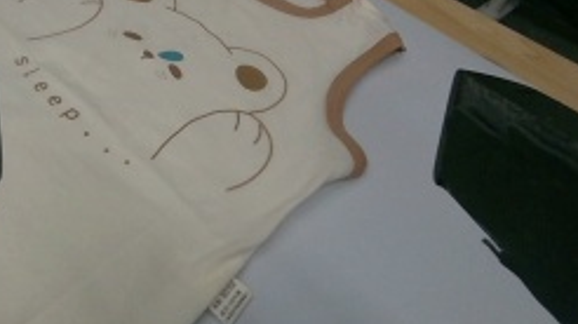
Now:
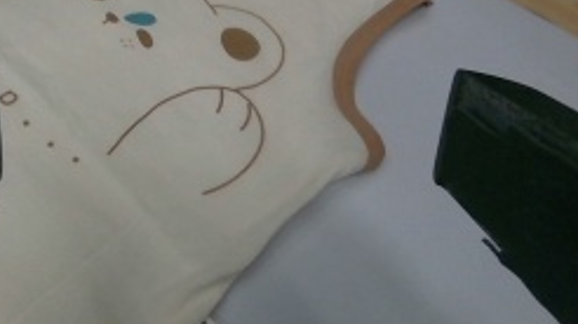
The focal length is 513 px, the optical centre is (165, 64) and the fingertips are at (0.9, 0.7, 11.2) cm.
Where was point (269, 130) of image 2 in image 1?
[276, 144]
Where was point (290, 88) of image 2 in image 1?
[291, 112]
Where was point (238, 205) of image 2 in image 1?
[254, 198]
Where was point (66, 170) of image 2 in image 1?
[120, 170]
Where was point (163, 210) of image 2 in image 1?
[196, 200]
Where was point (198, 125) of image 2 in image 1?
[221, 139]
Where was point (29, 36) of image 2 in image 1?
[83, 67]
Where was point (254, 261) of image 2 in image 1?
[268, 239]
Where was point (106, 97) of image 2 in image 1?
[148, 116]
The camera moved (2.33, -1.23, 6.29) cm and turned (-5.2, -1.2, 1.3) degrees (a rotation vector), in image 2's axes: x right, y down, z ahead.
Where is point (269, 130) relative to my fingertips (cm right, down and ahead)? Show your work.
Same point in image 1: (276, 144)
Lens distortion: small
Without the rotation = (276, 144) rotated by (5.2, 1.2, -1.3) degrees = (287, 94)
Shift in y = 94 − 130 = -36 px
Pixels from centre = 94 − 64 = 30 px
Depth = (focal length × move down − pixels from centre × move ahead) / shift = (513 × (-1.23) − 30 × 6.29) / (-36) = (-630.99 − 188.7) / (-36) = -819.69 / (-36) = 22.8 cm
Right of the camera = (x − centre x) × depth / focal length = (269 − 165) × 22.8 / 513 = 4.6 cm
Down from the camera = (y − centre y) × depth / focal length = (130 − 64) × 22.8 / 513 = 2.9 cm
From the fingertips = (right, down, depth) − fingertips = (4.6, 2.9, 22.8) − (0.9, 0.7, 11.2) = (3.7, 2.2, 11.6) cm
Is that point where the fingertips would close? no
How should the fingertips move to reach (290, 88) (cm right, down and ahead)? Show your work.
Same point in image 1: (291, 112)
Lens distortion: small
Without the rotation = (291, 112) rotated by (5.2, 1.2, -1.3) degrees = (302, 62)
Shift in y = 62 − 88 = -26 px
Pixels from centre = 62 − 64 = -2 px
Depth = (focal length × move down − pixels from centre × move ahead) / shift = (513 × (-1.23) − (-2) × 6.29) / (-26) = (-630.99 − (-12.58)) / (-26) = -618.41 / (-26) = 23.8 cm
Right of the camera = (x − centre x) × depth / focal length = (290 − 165) × 23.8 / 513 = 5.8 cm
Down from the camera = (y − centre y) × depth / focal length = (88 − 64) × 23.8 / 513 = 1.1 cm
From the fingertips = (right, down, depth) − fingertips = (5.8, 1.1, 23.8) − (0.9, 0.7, 11.2) = (4.9, 0.4, 12.6) cm
Is that point where the fingertips would close? no
